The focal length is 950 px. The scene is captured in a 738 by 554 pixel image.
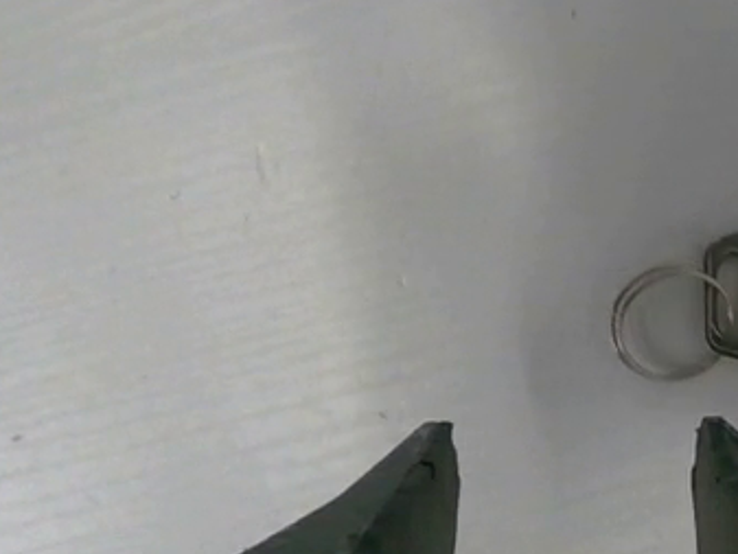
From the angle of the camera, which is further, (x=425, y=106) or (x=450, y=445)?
(x=425, y=106)

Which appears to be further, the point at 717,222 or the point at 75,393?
the point at 75,393

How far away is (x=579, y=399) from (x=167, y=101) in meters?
0.095

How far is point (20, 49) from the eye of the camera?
0.636 feet

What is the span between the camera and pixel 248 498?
202mm

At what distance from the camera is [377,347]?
7.43 inches

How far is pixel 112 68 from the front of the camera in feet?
0.624

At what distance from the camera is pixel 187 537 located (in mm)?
207

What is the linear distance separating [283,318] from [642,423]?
0.073 metres

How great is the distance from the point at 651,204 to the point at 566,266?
0.065ft

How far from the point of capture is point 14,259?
0.203 m

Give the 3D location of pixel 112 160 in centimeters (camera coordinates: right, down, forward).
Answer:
(-4.6, -2.1, 19.4)

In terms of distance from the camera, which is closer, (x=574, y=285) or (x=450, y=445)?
(x=450, y=445)

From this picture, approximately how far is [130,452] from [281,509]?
0.033 meters

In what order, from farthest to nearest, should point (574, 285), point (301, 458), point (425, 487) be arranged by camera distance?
point (301, 458)
point (574, 285)
point (425, 487)

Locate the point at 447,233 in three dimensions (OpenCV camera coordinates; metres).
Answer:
(0.015, -0.008, 0.181)

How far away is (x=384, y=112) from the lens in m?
0.179

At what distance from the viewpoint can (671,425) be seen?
0.177 metres

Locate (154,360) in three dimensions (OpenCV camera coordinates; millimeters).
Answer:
(-41, 17, 200)

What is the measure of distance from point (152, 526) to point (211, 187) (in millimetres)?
73

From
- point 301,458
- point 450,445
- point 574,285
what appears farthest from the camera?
point 301,458

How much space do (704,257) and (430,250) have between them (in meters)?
0.052

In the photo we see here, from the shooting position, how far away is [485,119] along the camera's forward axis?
0.175 m
